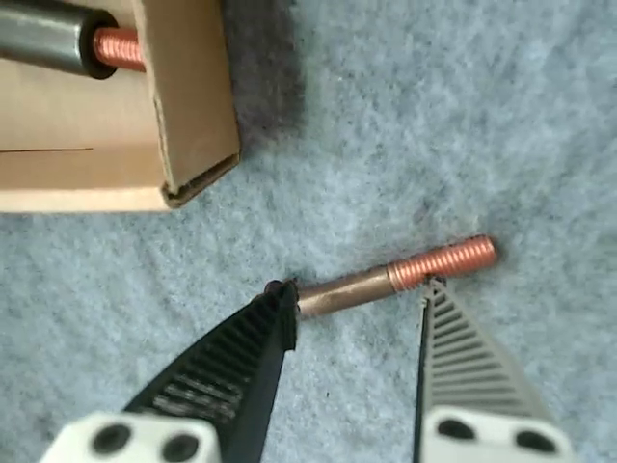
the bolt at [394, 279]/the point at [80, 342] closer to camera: The bolt at [394, 279].
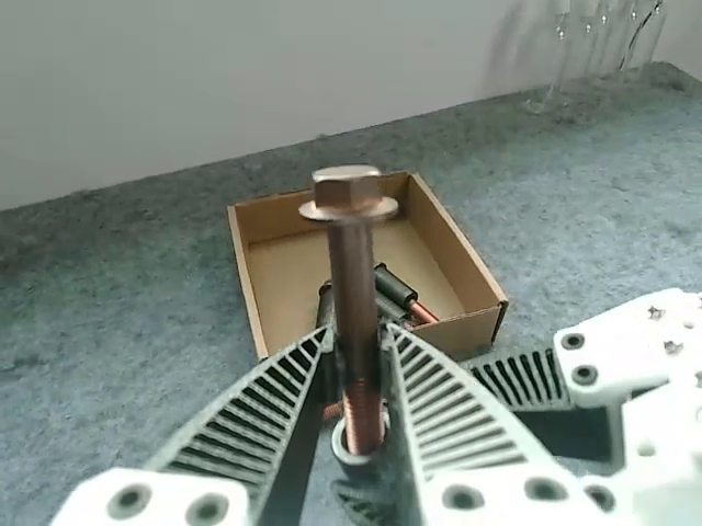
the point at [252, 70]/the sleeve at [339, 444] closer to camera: The sleeve at [339, 444].
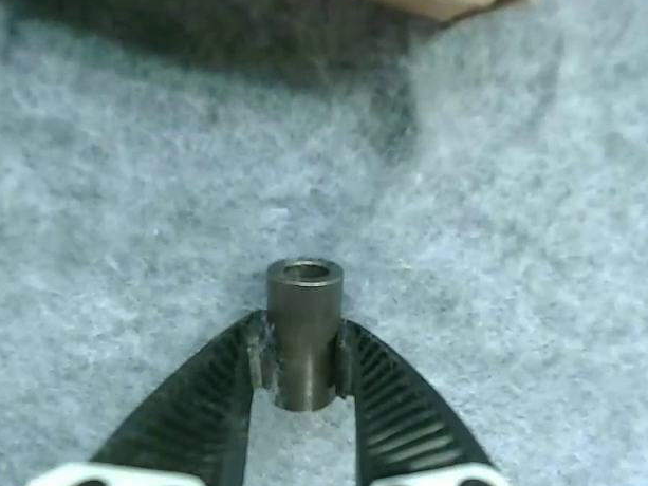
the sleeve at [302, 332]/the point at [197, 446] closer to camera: The point at [197, 446].
